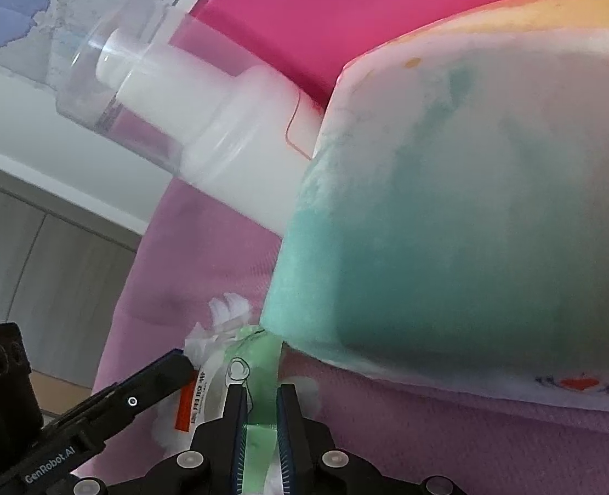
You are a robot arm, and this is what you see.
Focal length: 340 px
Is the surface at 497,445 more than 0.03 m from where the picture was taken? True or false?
True
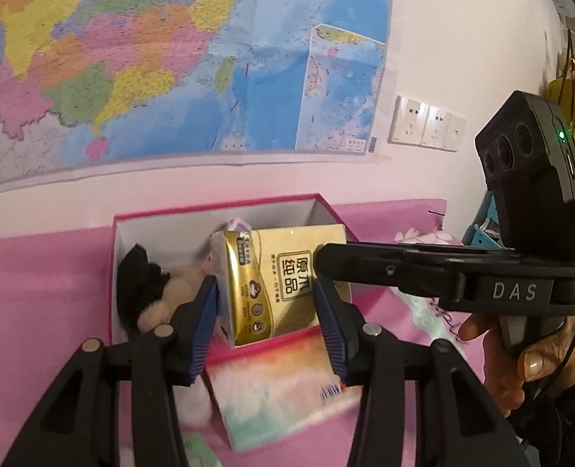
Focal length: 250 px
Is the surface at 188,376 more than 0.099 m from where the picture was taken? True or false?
False
